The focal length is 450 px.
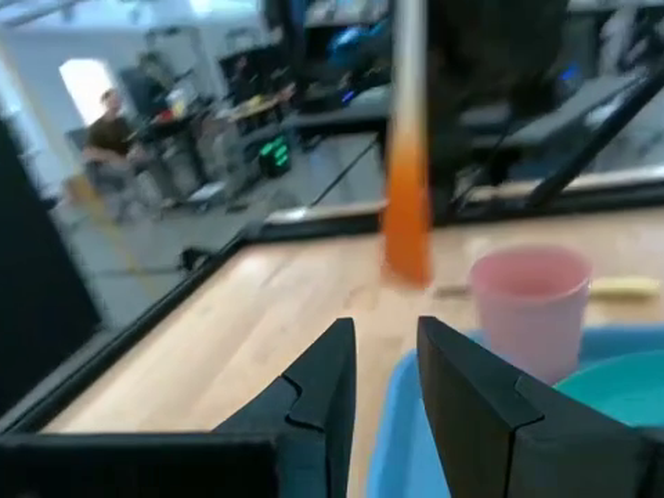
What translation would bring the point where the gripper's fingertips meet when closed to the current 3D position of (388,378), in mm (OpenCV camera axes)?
(38, 96, 292)

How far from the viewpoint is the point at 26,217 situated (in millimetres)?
2145

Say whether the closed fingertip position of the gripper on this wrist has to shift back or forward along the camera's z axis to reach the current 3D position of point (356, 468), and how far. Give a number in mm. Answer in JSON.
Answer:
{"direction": "forward", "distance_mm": 209}

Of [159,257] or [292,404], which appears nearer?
[292,404]

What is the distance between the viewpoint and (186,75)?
14.418 feet

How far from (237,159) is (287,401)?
15.725 ft

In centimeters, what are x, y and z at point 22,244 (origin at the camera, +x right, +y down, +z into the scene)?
(-144.9, -2.3, 210.9)

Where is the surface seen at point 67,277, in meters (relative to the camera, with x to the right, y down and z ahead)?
(-1.361, 0.146, 2.312)

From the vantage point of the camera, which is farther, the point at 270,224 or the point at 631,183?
the point at 270,224

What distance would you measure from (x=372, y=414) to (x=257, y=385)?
12.8 cm

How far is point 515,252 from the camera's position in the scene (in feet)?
1.102

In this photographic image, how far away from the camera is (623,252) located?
0.501 m

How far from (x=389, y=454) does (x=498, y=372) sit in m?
0.251

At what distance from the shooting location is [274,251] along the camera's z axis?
30.17 inches

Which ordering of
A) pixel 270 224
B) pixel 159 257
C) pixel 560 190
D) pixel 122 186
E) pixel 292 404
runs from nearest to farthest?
pixel 292 404
pixel 560 190
pixel 270 224
pixel 159 257
pixel 122 186

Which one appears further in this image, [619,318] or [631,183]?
[631,183]

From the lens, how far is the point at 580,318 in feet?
0.927

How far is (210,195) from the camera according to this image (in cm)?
453.6

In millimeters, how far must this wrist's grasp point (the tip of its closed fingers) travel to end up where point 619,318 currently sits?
386

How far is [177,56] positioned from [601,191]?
4.545 m

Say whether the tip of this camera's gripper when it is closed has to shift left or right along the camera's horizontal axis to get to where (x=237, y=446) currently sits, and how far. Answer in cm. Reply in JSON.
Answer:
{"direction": "left", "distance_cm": 2.0}

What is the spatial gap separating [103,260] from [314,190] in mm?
1805

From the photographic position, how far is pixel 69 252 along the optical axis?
2.344 m

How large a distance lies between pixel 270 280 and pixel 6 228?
1960 millimetres

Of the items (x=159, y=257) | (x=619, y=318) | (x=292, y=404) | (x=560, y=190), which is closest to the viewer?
(x=292, y=404)

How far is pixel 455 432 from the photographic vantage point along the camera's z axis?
0.258 ft

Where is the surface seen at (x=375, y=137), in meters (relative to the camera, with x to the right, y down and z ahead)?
(0.111, -0.282, 1.136)
